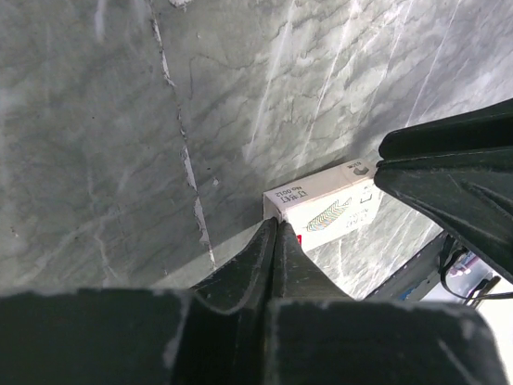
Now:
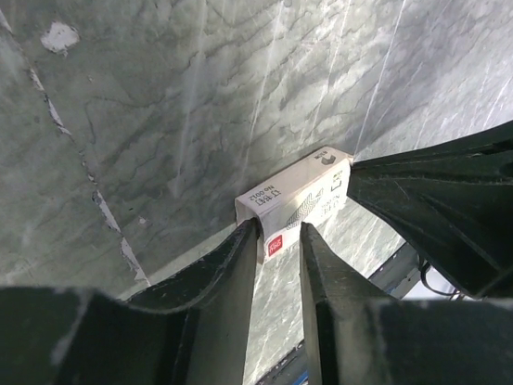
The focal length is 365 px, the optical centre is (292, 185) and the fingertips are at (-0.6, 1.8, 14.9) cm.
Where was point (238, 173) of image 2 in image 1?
[301, 147]
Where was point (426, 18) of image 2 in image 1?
[477, 14]
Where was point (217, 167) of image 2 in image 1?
[284, 138]
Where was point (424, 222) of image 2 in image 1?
[477, 216]
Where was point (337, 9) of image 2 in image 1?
out of view
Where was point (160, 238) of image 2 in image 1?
[227, 203]
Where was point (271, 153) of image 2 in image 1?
[330, 131]
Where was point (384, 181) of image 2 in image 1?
[435, 174]
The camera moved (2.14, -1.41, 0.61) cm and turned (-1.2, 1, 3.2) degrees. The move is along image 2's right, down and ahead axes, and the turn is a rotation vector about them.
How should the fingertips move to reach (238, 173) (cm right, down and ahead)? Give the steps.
In image 1: (301, 147)
Lens distortion: small
With the camera's turn undone = (301, 147) rotated by (1.2, -1, -3.2) degrees = (292, 139)
Disparity in x = 292 - 238 = 54 px
Pixels from centre = 292 - 292 = 0 px
Depth = (focal length * move right - pixels from centre * move ahead) / disparity = (365 * 2.14 - 0 * 0.61) / 54 = (781.1 - 0) / 54 = 781.1 / 54 = 14.5 cm
Right of the camera = (x - centre x) * depth / focal length = (238 - 292) * 14.5 / 365 = -2.1 cm
Down from the camera = (y - centre y) * depth / focal length = (173 - 185) * 14.5 / 365 = -0.5 cm
From the fingertips = (right, down, depth) - fingertips = (-2.1, -0.5, 14.5) - (-0.6, 1.8, 14.9) = (-1.5, -2.3, -0.4) cm
Would the fingertips close on that exact spot? maybe
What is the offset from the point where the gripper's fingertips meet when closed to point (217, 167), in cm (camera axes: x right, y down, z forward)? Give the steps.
In image 1: (284, 138)
Lens distortion: small
With the camera's turn undone = (284, 138) rotated by (1.2, -1, -3.2) degrees = (275, 131)
Disparity in x = 275 - 217 = 58 px
Pixels from centre = 275 - 292 = -17 px
Depth = (focal length * move right - pixels from centre * move ahead) / disparity = (365 * 2.14 - (-17) * 0.61) / 58 = (781.1 - (-10.37)) / 58 = 791.47 / 58 = 13.6 cm
Right of the camera = (x - centre x) * depth / focal length = (217 - 292) * 13.6 / 365 = -2.8 cm
Down from the camera = (y - centre y) * depth / focal length = (167 - 185) * 13.6 / 365 = -0.7 cm
From the fingertips = (right, down, depth) - fingertips = (-2.8, -0.7, 13.6) - (-0.6, 1.8, 14.9) = (-2.2, -2.5, -1.3) cm
Would the fingertips close on that exact spot? no
